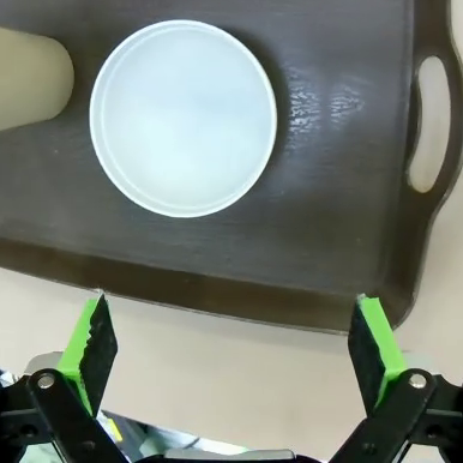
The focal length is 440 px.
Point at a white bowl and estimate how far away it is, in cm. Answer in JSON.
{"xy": [185, 108], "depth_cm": 28.2}
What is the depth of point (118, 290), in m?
0.319
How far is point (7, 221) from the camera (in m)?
0.365
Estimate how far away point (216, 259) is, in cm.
31.7
